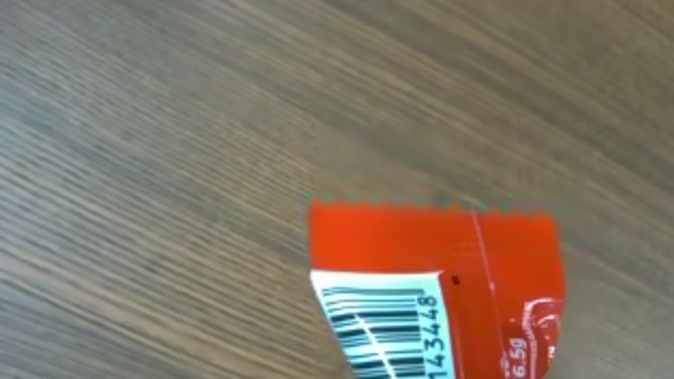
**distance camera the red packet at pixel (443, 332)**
0.084 m

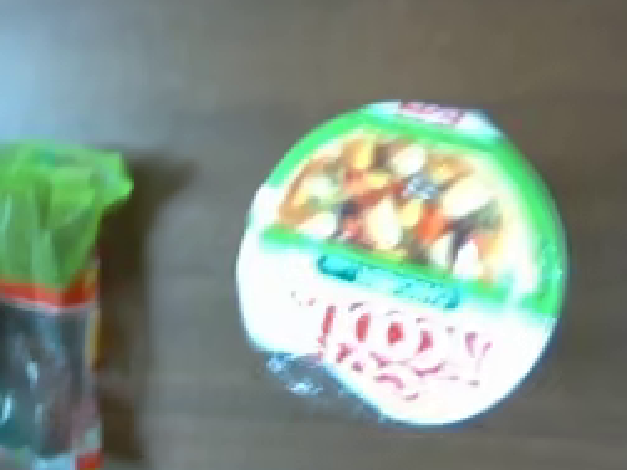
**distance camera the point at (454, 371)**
0.239 m

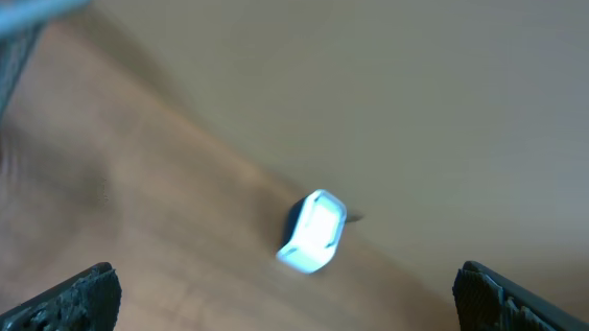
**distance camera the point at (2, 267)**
0.360 m

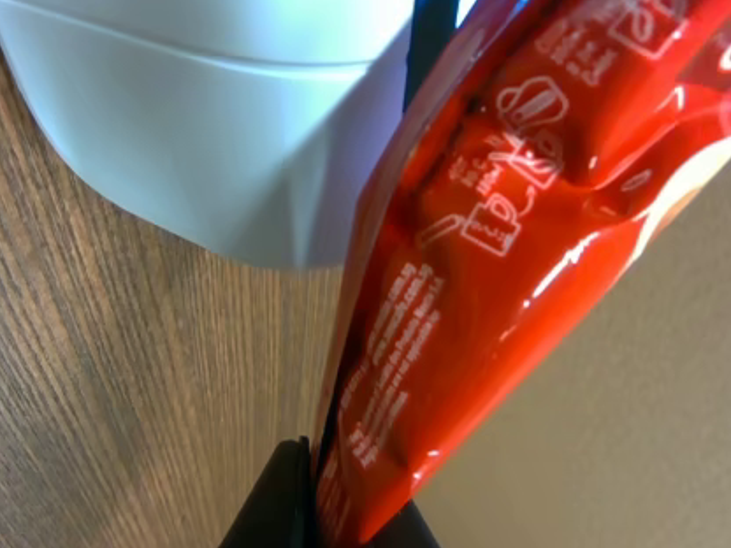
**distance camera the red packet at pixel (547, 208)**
0.056 m

